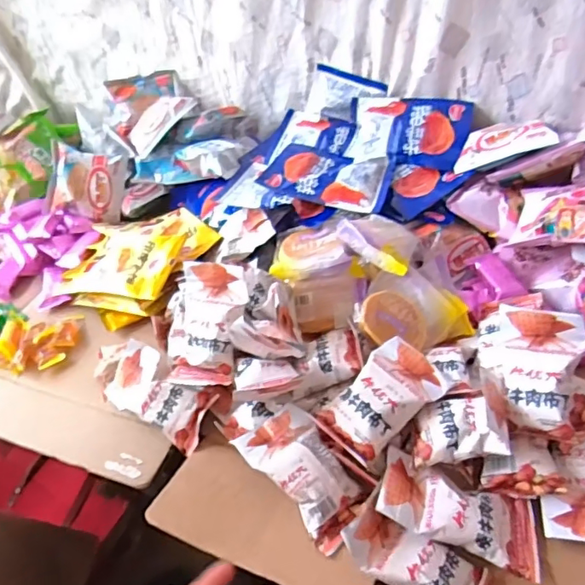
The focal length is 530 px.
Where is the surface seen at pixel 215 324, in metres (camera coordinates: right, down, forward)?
(-0.085, 0.035, 0.583)

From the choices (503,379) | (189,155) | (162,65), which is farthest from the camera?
(162,65)

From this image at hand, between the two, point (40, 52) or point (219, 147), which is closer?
point (219, 147)

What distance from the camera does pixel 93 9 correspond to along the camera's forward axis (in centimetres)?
90.8

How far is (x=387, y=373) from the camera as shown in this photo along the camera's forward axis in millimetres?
526

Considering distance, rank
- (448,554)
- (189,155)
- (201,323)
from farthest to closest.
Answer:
(189,155) > (201,323) > (448,554)

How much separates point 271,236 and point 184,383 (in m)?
0.22

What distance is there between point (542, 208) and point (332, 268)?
0.27m

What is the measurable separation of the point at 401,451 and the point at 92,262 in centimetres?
49.5

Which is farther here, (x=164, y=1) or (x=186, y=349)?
(x=164, y=1)

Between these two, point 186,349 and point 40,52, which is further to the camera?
point 40,52

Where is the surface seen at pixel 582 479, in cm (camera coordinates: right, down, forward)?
(26.6, 17.2, 48.8)

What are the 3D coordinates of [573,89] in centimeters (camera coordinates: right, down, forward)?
(36.8, -26.6, 69.6)

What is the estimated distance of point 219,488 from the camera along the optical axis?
0.55m

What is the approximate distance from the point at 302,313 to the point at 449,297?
0.560ft

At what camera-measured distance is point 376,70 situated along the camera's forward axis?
78.5cm

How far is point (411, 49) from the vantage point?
0.74 meters

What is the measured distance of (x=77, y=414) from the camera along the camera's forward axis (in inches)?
25.24

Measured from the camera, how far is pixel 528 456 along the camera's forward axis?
19.36 inches

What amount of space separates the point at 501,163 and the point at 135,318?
52.9cm

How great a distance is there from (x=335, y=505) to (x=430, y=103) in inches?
22.28

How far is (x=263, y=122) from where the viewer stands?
0.92 meters

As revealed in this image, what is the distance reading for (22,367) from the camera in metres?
0.68
